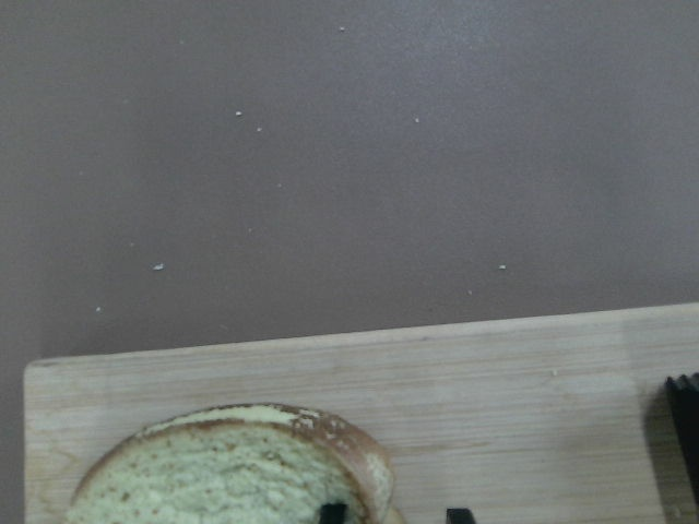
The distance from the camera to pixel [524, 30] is 20 cm.
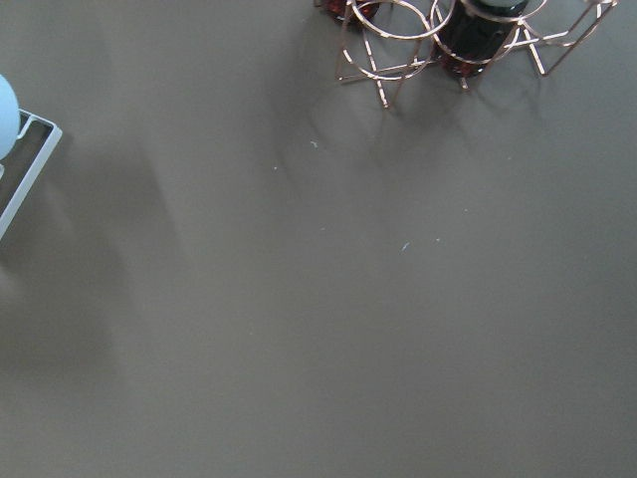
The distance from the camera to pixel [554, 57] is 51 cm.
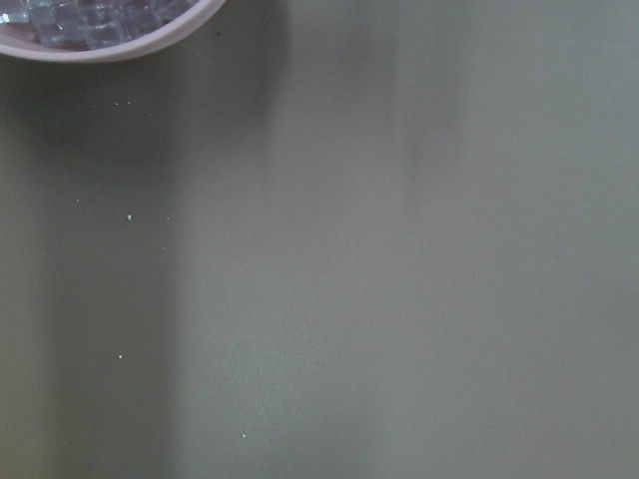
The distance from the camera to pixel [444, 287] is 33 cm.
